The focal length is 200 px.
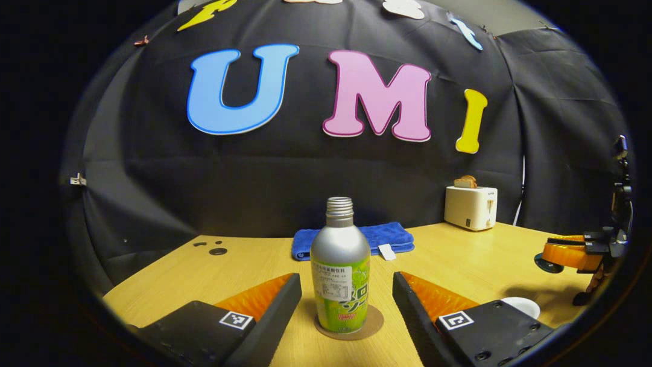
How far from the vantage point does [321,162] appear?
41.5 centimetres

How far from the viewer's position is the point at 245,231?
17.40 inches

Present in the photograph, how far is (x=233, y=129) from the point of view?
0.355 metres

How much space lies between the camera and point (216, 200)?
15.73 inches

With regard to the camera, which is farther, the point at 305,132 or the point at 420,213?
the point at 420,213

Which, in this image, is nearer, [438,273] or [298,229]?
[438,273]

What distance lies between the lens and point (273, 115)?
362 mm

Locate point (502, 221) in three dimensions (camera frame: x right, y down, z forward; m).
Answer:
(0.705, 0.176, 0.522)

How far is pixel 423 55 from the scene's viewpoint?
0.369 meters

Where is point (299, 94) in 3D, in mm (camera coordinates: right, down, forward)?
(-59, -208, 359)

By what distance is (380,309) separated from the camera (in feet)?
0.576

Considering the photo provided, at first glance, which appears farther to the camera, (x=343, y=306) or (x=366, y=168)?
(x=366, y=168)

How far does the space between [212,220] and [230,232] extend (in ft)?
0.196

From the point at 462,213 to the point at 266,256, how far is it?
0.526 metres

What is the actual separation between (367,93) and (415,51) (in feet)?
0.771

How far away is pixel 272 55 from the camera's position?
1.061 feet

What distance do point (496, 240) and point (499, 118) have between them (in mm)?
528
